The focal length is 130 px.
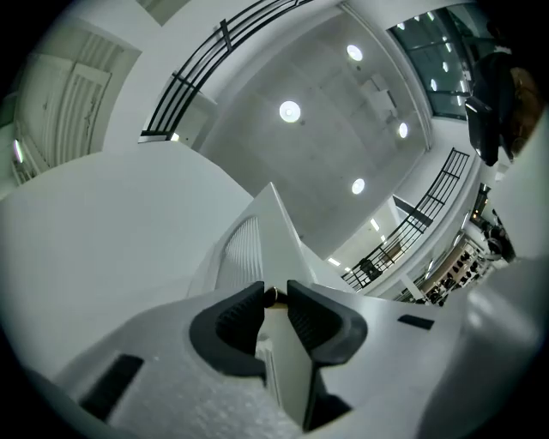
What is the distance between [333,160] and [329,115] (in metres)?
1.593

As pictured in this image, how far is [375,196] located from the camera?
4.827 metres

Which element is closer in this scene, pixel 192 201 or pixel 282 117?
pixel 192 201

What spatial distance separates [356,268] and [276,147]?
5.387 metres

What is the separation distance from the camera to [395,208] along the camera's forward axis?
16.072ft

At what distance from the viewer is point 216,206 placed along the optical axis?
1.082 m

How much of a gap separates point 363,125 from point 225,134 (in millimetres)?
4874

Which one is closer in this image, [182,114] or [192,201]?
[192,201]

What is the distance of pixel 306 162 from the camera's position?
14.199 feet

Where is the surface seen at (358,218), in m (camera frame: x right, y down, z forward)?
(3.752, -0.020, 5.275)

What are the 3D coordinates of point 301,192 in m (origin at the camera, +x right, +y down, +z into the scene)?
(1.032, -1.024, 4.940)

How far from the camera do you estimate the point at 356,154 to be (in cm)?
410.8

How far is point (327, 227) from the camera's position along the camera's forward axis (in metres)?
5.523

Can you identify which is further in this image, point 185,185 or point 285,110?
point 285,110

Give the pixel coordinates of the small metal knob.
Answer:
[271,297]

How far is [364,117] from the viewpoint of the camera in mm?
3461

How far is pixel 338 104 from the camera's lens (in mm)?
3248

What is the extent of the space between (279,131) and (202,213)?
399.1 centimetres
